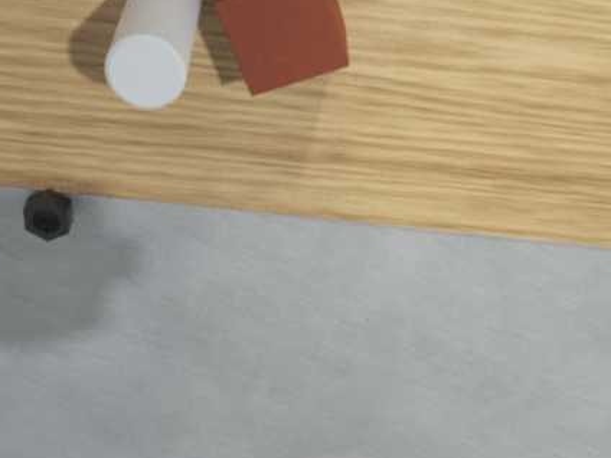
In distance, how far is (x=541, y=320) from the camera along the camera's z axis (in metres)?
0.436

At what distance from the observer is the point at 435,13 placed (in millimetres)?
341

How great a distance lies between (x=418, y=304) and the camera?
429 millimetres

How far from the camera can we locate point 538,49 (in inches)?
13.80

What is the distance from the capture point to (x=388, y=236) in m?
0.405

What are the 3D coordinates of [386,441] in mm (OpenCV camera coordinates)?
(45, 117, 488)

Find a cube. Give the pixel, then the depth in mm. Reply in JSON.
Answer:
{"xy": [281, 15], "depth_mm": 302}

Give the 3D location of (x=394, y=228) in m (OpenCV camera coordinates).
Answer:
(0.040, 0.000, 0.402)

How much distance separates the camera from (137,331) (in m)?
0.438

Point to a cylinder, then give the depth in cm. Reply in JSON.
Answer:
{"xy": [156, 32], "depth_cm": 27.0}

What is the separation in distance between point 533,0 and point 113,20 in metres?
0.158

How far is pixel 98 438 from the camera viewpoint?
1.591 ft

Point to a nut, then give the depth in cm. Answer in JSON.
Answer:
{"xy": [43, 223], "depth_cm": 39.0}

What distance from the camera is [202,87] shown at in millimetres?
357
